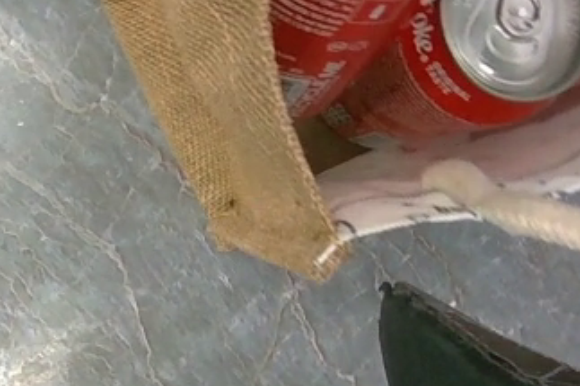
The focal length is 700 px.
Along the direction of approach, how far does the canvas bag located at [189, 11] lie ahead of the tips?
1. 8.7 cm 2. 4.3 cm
1
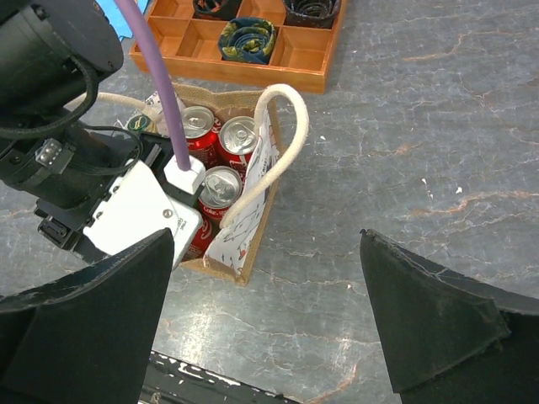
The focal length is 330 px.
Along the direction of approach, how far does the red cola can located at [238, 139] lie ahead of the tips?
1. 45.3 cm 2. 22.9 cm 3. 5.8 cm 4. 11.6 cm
2
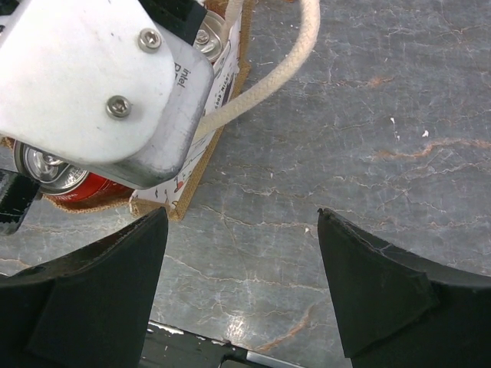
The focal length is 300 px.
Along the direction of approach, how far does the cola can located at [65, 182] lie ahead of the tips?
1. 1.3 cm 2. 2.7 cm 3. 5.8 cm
3
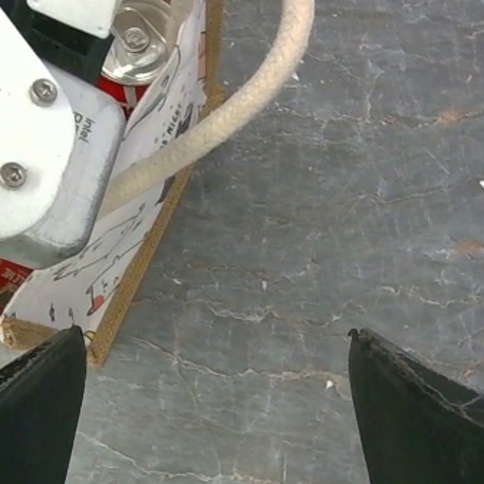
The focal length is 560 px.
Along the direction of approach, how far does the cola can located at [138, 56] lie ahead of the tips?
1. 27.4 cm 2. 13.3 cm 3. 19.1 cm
3
